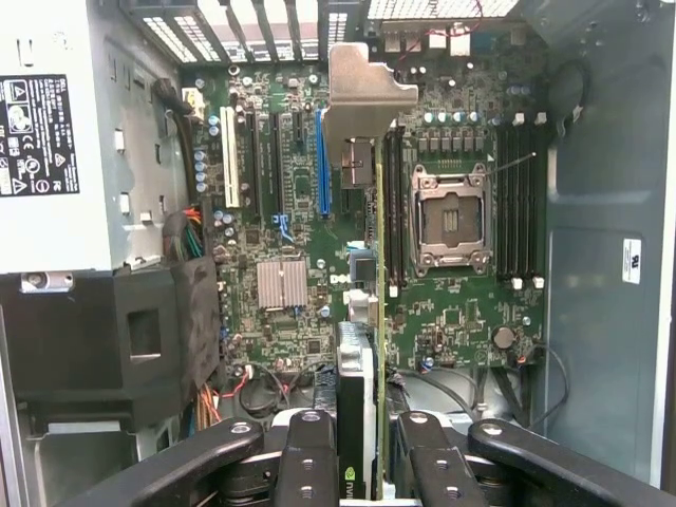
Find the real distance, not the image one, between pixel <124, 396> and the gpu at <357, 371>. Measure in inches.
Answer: 7.4
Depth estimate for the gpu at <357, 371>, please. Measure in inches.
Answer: 4.9
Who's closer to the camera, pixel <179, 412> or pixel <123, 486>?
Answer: pixel <123, 486>
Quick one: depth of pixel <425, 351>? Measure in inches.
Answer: 15.7
